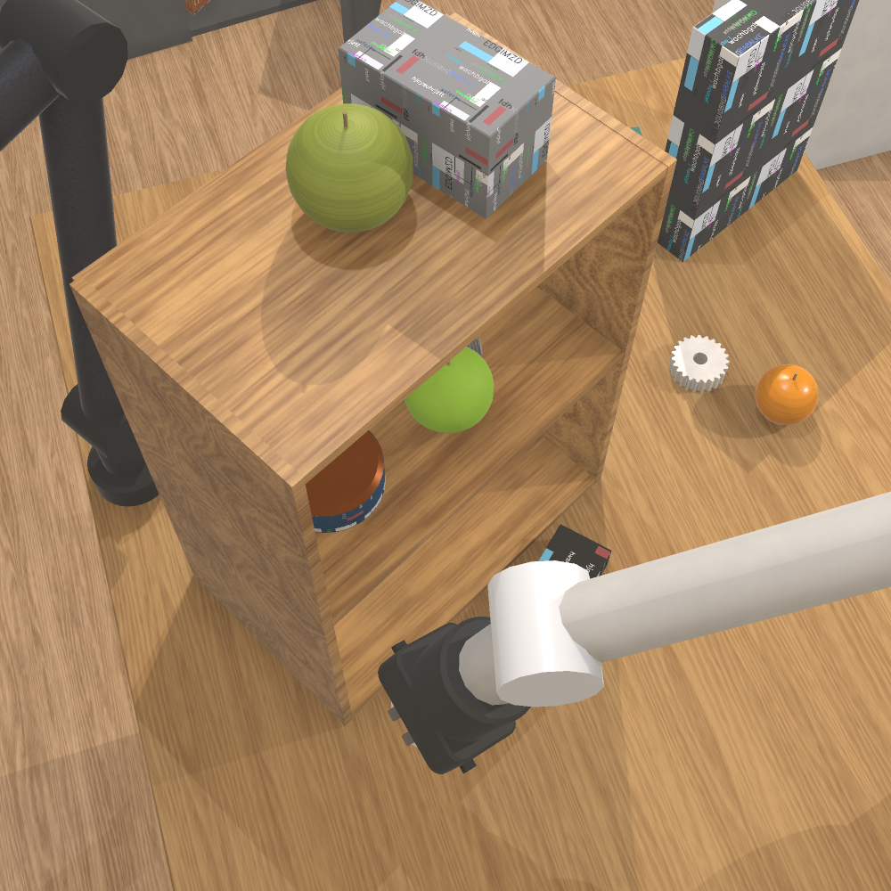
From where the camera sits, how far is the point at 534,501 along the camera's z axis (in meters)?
1.146

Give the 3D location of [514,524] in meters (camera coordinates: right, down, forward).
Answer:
(0.065, 0.074, 1.133)

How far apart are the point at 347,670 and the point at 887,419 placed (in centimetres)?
58.9

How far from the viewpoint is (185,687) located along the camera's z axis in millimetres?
1061

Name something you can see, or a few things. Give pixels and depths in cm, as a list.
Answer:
- box (746, 109): 114.6 cm

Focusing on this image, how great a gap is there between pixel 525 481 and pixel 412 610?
17.0cm

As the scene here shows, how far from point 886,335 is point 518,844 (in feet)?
2.128

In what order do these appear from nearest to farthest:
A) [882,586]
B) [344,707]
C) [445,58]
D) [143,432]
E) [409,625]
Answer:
[882,586], [445,58], [143,432], [344,707], [409,625]

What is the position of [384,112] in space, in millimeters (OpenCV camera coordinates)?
(-38, -208, 758)

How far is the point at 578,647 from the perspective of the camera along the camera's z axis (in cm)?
69.6

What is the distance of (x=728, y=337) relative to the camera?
125.3 cm

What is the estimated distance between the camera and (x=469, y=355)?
0.900 m

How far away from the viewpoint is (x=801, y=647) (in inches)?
42.61

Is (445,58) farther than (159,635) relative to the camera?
No

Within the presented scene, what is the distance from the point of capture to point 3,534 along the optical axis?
1.989 metres

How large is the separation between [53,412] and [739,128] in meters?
1.372

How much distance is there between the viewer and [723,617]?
667mm

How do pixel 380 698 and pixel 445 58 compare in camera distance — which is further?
pixel 380 698
